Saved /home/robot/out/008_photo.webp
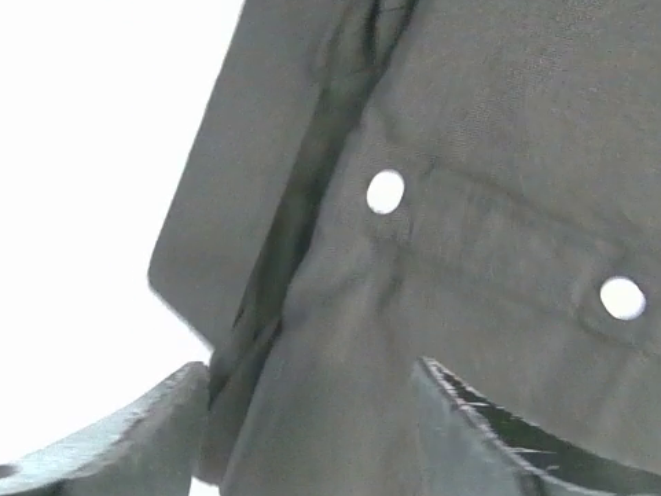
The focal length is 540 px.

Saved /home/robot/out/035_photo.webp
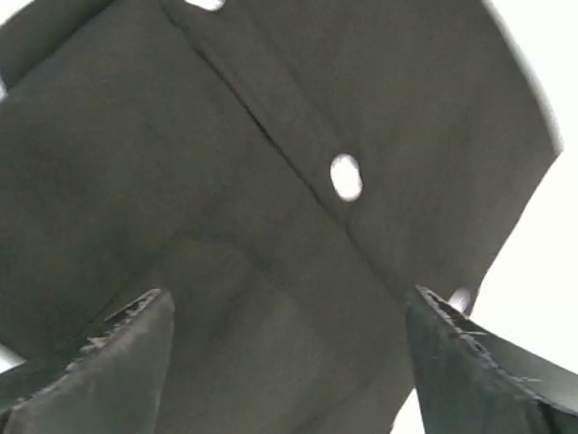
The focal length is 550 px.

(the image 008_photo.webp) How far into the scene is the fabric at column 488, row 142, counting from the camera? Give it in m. 0.202 m.
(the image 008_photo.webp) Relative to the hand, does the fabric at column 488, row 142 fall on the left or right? I'd say right.
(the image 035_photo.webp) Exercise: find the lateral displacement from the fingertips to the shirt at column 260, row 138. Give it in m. Maybe 0.010 m to the left.
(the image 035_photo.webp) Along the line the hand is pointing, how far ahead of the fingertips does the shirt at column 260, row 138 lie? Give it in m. Estimated 0.085 m.
